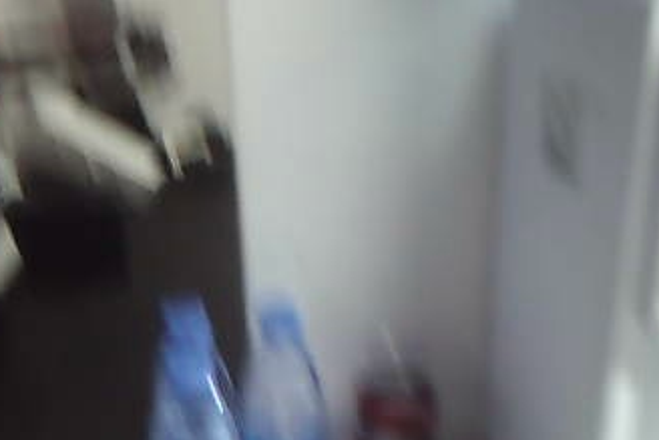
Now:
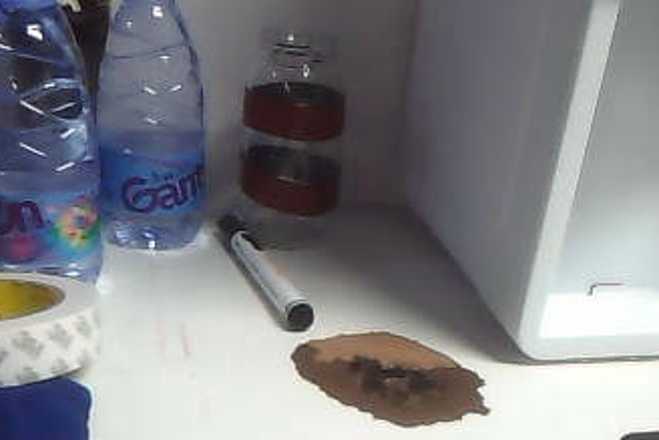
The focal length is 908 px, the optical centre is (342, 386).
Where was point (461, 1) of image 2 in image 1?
[527, 323]
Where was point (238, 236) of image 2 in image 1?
out of view
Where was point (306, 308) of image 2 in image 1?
out of view
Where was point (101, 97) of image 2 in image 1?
[247, 414]
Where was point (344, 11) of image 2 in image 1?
[435, 316]
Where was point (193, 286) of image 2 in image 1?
out of view
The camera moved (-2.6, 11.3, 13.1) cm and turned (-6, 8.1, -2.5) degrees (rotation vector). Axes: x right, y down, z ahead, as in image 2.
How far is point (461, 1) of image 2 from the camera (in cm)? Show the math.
Match in image 1: (527, 323)
Lens distortion: small
Without the rotation = (527, 323) rotated by (6, -8.1, 2.5) degrees = (402, 234)
Parallax in y = 234 − 1 = 233 px
Pixels from centre = 234 − 386 = -152 px
Depth = (focal length × move down − pixels from centre × move ahead) / parallax = (908 × 11.3 − (-152) × 13.1) / 233 = (10260.4 − (-1991.2)) / 233 = 12251.6 / 233 = 52.6 cm
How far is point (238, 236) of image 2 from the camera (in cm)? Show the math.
Match in image 1: out of view, so can't triangulate
Depth by eye ≈ 56.4 cm
